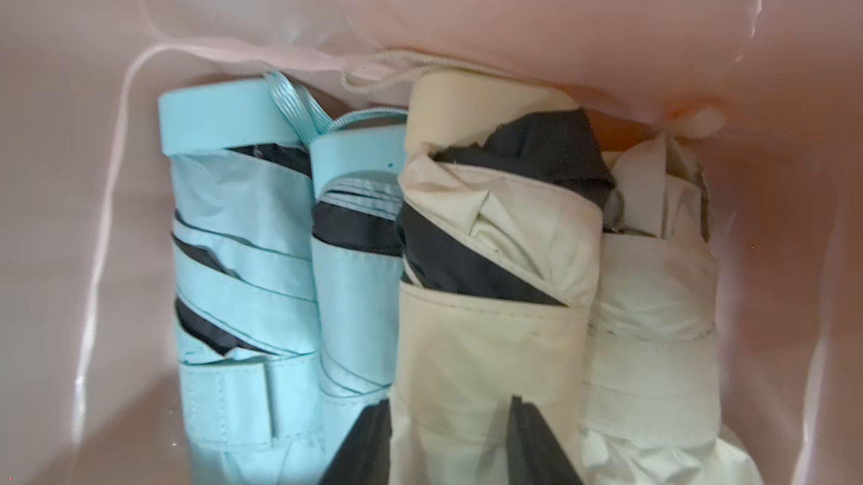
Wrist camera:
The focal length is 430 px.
**Question:** Work out how the tool tip must move in its own frame to touch the umbrella @ x=675, y=481.
**Answer:** right 63 mm; down 39 mm; forward 12 mm

